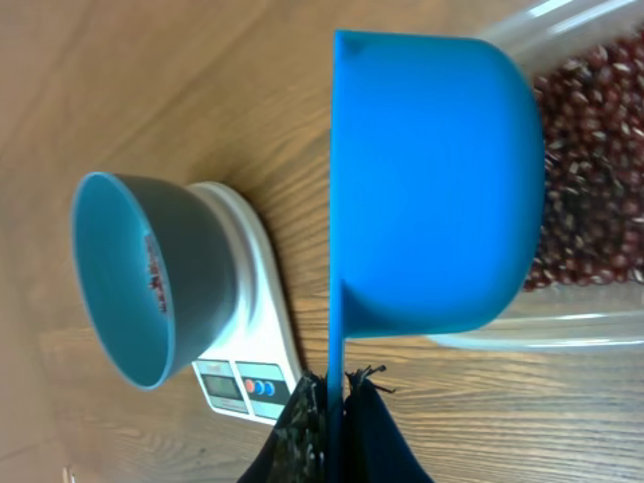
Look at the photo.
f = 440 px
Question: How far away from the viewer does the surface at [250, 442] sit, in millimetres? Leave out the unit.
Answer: 443

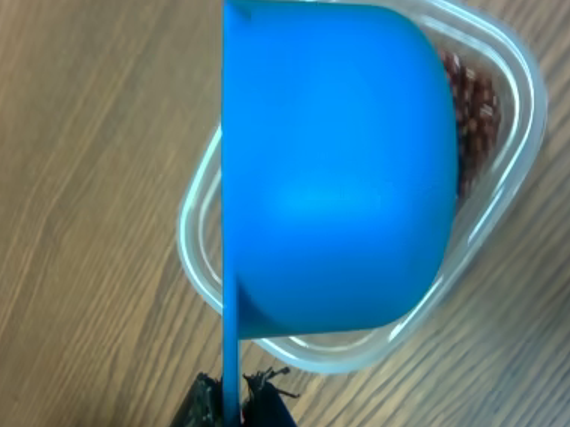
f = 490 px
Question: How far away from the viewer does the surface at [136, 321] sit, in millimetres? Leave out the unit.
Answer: 325

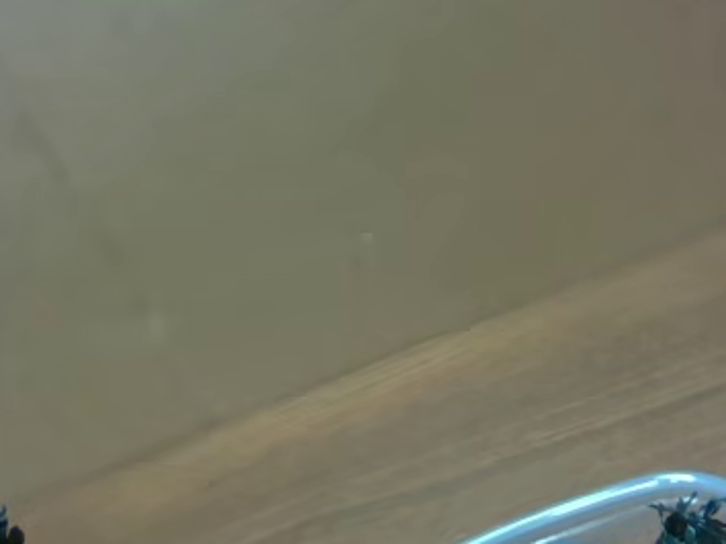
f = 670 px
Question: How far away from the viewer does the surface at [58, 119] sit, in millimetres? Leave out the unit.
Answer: 476

